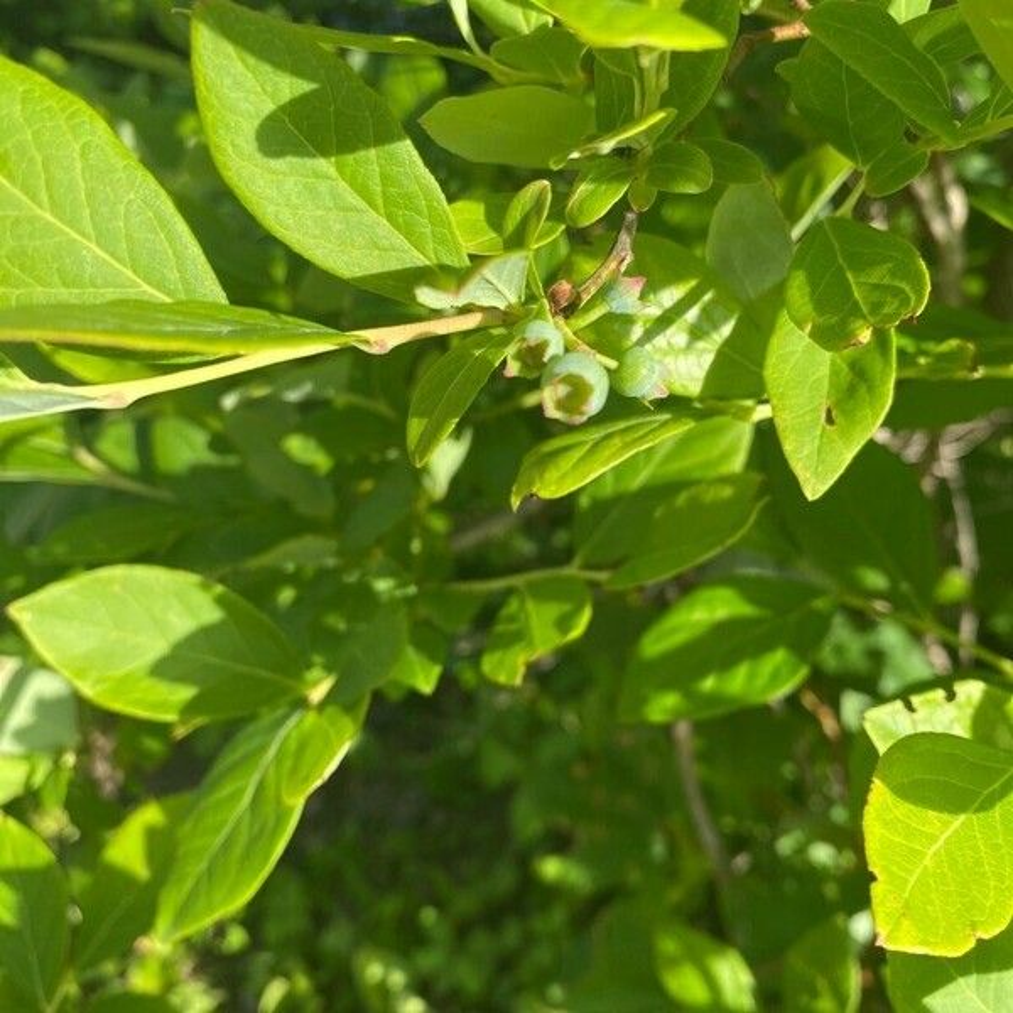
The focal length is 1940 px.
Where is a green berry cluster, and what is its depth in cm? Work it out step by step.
Location: (579, 370)
Opposite edges: (510, 353), (667, 392)
Span in pixels = sqrt((667 - 510)^2 + (392 - 353)^2) = 162 px
Physical span ≈ 2.2 cm
Depth = focal length * physical span / span in pixels = 1940 * 2.2 / 162 = 26.3 cm
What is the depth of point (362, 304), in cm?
44.3
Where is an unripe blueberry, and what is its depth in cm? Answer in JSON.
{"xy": [574, 387], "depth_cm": 26.5}
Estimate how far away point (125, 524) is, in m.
0.430
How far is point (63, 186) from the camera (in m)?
0.287
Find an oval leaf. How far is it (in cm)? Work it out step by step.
Location: (161, 644)
Opposite edges: (9, 610), (303, 681)
Span in pixels = sqrt((303 - 9)^2 + (681 - 610)^2) = 302 px
Physical span ≈ 5.5 cm
Depth = focal length * physical span / span in pixels = 1940 * 5.5 / 302 = 35.3 cm
